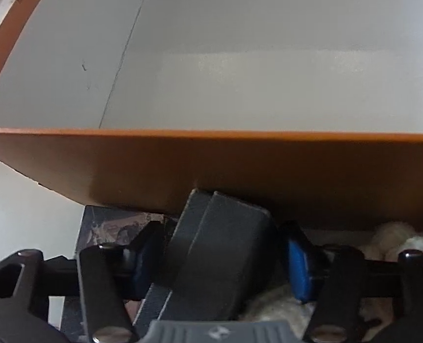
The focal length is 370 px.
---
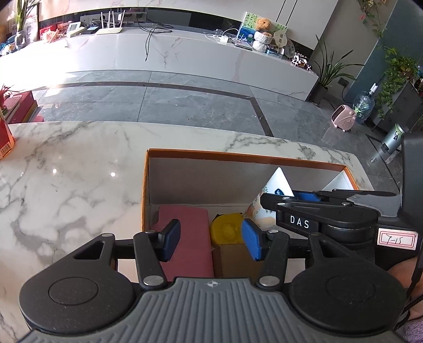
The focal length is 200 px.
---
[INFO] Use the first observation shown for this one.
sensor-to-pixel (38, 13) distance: 188 mm
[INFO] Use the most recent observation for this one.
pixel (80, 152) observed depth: 289 mm
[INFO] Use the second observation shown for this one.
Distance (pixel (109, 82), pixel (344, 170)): 1407 mm
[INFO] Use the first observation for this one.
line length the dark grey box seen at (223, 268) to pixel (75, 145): 68 mm
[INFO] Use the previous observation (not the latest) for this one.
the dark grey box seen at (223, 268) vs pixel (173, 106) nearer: The dark grey box seen at (223, 268)
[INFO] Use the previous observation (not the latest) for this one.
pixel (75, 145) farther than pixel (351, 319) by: 66 mm
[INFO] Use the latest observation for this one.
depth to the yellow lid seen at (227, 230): 253 mm
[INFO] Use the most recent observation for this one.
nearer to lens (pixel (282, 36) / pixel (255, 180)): Pixel (255, 180)
